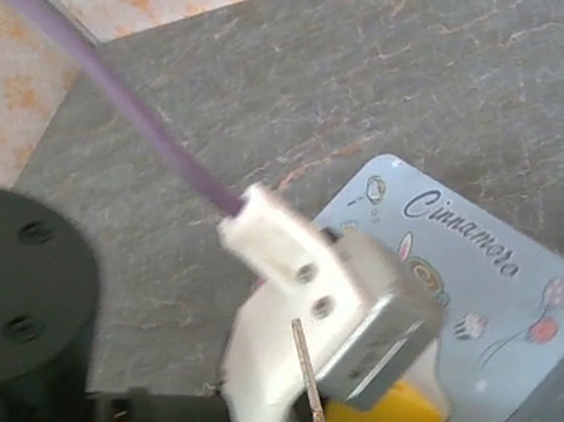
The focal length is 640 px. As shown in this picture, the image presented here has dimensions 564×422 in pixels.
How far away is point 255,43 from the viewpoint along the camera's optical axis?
0.704 m

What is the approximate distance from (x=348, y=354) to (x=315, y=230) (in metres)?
0.041

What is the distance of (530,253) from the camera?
0.975 feet

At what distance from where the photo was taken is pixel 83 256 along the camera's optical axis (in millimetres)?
151

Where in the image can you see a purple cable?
[105,74]

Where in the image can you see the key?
(313, 401)

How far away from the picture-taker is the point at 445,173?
0.454 m

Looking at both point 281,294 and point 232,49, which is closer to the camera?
point 281,294

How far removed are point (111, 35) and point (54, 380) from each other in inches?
35.31

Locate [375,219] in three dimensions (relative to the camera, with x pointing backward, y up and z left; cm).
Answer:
(-36.6, -0.5, -5.5)

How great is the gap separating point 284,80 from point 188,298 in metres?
0.238

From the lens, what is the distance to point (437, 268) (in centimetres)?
32.3

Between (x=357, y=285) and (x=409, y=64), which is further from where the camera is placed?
(x=409, y=64)

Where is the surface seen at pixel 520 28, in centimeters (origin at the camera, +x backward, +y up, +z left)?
(-49.2, 14.4, -18.9)

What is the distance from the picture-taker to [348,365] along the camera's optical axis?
18.4 cm

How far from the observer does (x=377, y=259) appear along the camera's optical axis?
0.600 feet

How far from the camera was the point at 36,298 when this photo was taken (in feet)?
0.459

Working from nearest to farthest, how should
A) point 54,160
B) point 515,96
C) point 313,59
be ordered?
point 515,96 < point 313,59 < point 54,160

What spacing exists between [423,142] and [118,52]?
1.816 feet
